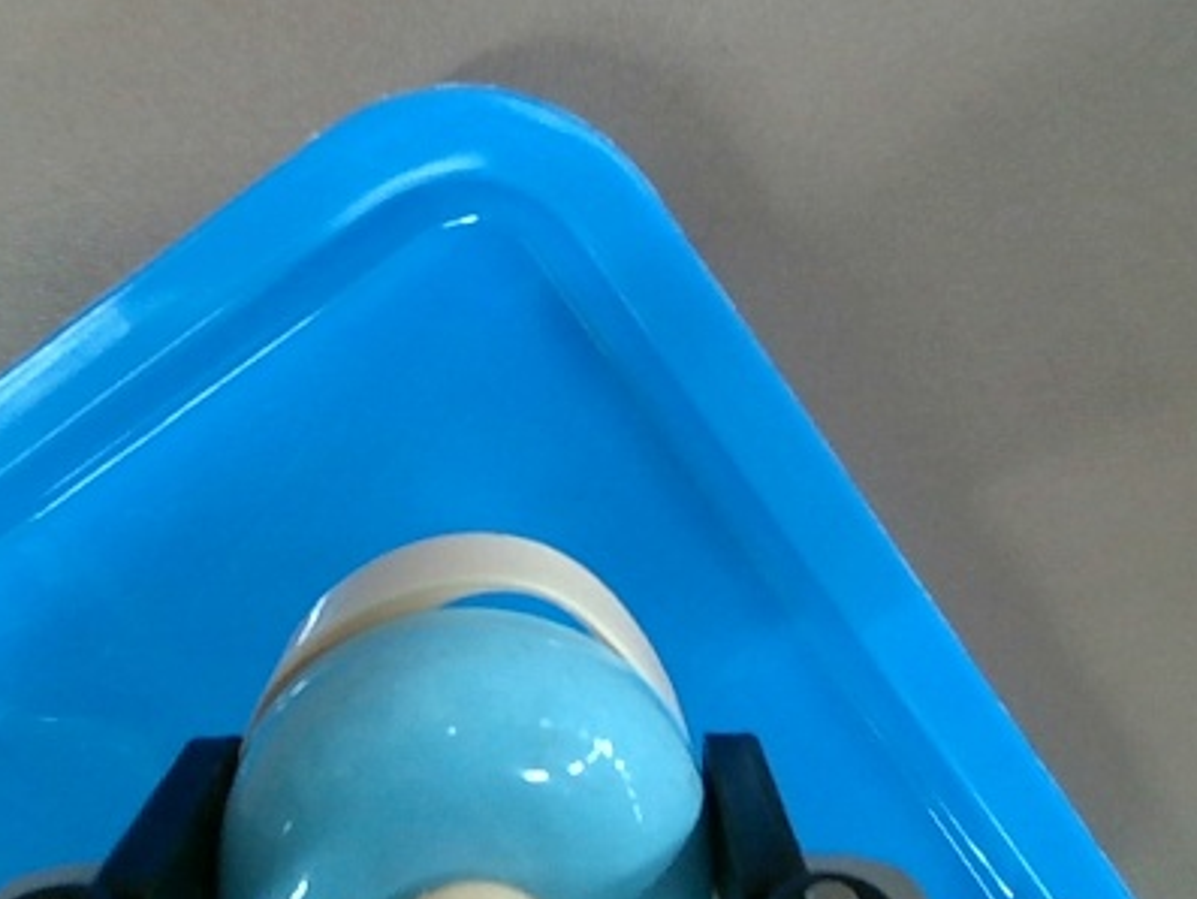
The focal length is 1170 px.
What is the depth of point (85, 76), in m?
0.211
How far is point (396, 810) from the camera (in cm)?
11.7
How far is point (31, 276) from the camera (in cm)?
22.0
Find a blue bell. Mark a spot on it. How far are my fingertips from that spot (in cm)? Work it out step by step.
Where the fingertips would meet: at (469, 785), depth ~ 16.4 cm
Blue bell: at (456, 855), depth ~ 11.6 cm
Ahead = object depth - fingertip depth = 11.6 - 16.4 = -4.8 cm
Right of the fingertips ~ 0.2 cm
Down from the fingertips ~ -1.1 cm
Straight-line distance = sqrt(ahead**2 + right**2 + down**2) = sqrt((-4.8)**2 + 0.2**2 + (-1.1)**2) = 4.9 cm
